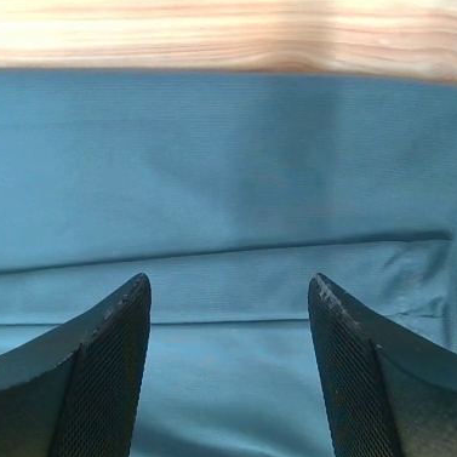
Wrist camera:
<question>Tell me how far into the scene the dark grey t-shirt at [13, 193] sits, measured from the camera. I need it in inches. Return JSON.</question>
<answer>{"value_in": 8.5}</answer>
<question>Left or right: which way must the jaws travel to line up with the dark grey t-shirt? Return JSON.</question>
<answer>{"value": "left"}</answer>
